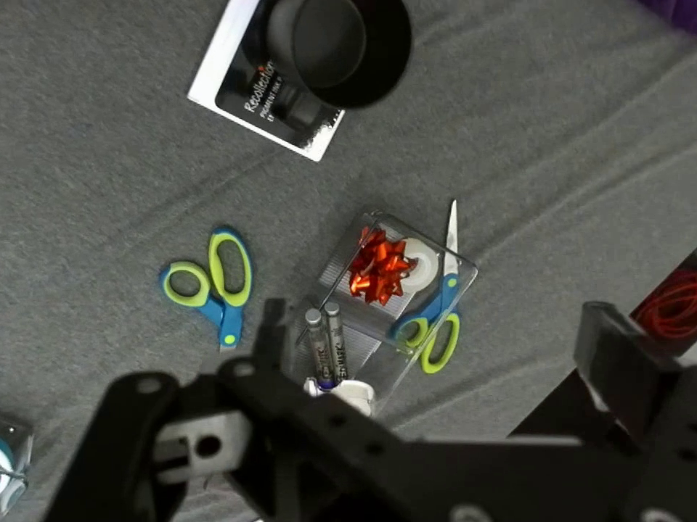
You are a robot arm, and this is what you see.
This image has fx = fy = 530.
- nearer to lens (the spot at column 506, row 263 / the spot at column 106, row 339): spot at column 106, row 339
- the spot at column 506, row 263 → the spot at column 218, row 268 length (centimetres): 32.5
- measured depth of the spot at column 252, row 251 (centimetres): 50.6
